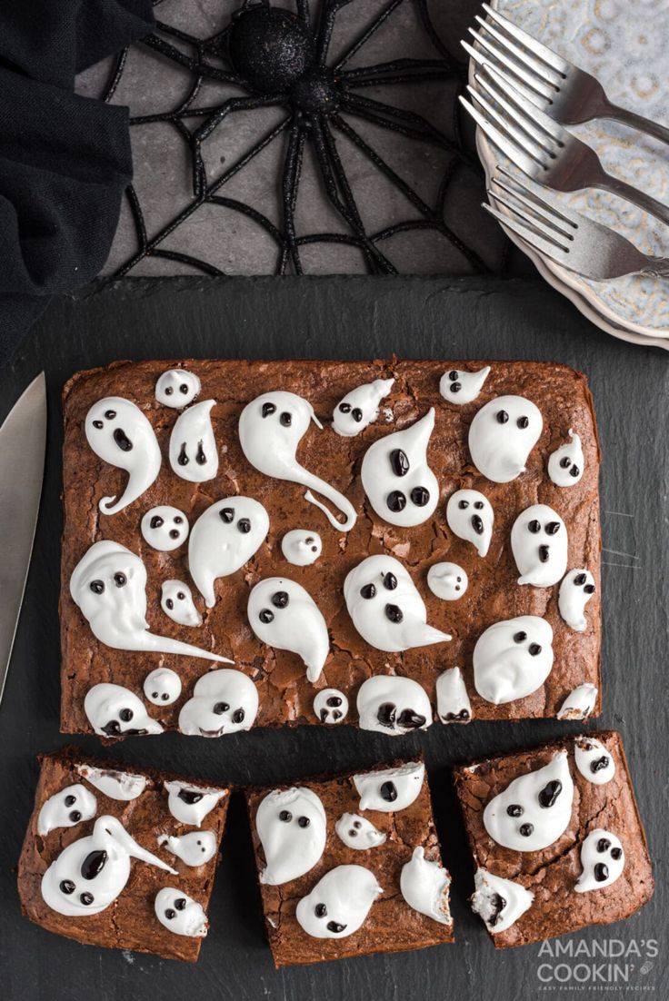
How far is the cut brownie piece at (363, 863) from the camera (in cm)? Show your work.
Endpoints: (261, 904), (449, 872)
Physical span ≈ 7.9 cm
Apparent span = sqrt((449 - 261)^2 + (904 - 872)^2) = 191 px
Focal length ≈ 1630 px
Distance from the camera = focal length * physical span / apparent span = 1630 * 7.9 / 191 = 67.4 cm
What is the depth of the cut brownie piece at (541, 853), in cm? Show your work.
Endpoints: (526, 750), (573, 932)
Physical span ≈ 7.8 cm
Apparent span = sqrt((573 - 526)^2 + (932 - 750)^2) = 188 px
Distance from the camera = focal length * physical span / apparent span = 1630 * 7.8 / 188 = 67.6 cm
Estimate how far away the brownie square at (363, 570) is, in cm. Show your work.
Endpoints: (60, 546), (601, 546)
Physical span ≈ 22.4 cm
Apparent span = 601 - 60 = 541 px
Distance from the camera = focal length * physical span / apparent span = 1630 * 22.4 / 541 = 67.5 cm
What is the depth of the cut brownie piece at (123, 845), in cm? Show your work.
Endpoints: (24, 837), (215, 875)
Physical span ≈ 8.2 cm
Apparent span = sqrt((215 - 24)^2 + (875 - 837)^2) = 195 px
Distance from the camera = focal length * physical span / apparent span = 1630 * 8.2 / 195 = 68.5 cm
